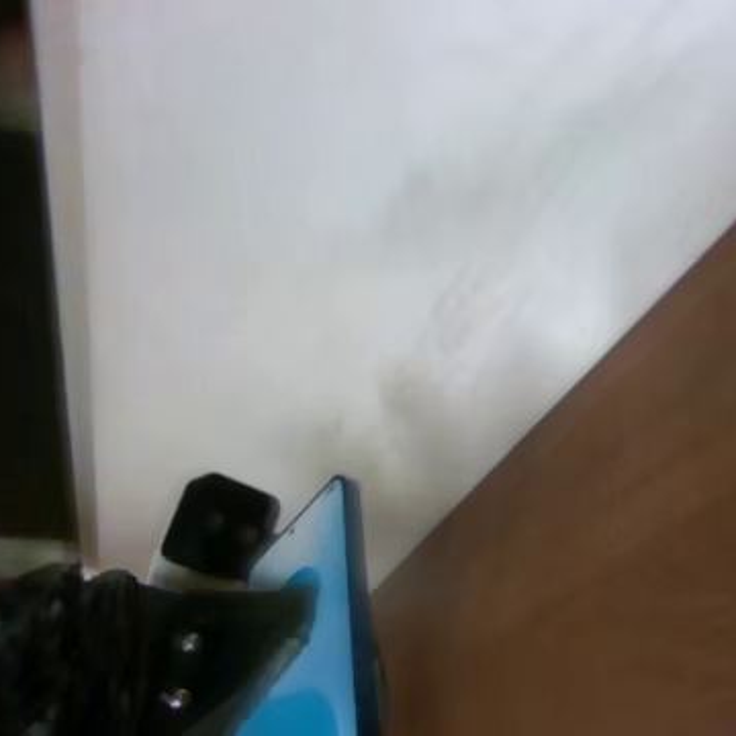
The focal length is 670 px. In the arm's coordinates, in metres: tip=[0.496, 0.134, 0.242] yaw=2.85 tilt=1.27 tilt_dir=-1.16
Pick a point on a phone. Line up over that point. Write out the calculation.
Phone: at (319, 702)
Spot straight below the gripper: right of the picture
Offset right in the picture ≈ -0.127 m
Offset up in the picture ≈ -0.022 m
Picture right, in the arm's axes = (cos(yaw), sin(yaw)) = (cos(2.85), sin(2.85)) = (-0.958, 0.287)
Picture up, in the arm's axes = (-sin(yaw), cos(yaw)) = (-0.287, -0.958)
Move = offset right × picture right + offset up × picture up = -0.127 × (-0.958, 0.287) + (-0.022) × (-0.287, -0.958) = (0.128, -0.015) m
Goal = tip + move = (0.496, 0.134) + (0.128, -0.015) = (0.624, 0.119) m
Distance to move = √(0.128² + (-0.015)²) = 0.129 m
Lined up before the move (within 0.02 m)? 0.129 ≥ 0.02, so no
